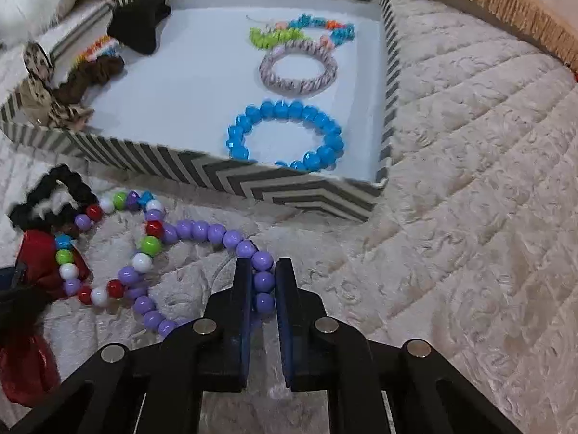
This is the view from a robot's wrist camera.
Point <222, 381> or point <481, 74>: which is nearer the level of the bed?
point <481, 74>
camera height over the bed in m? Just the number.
0.13
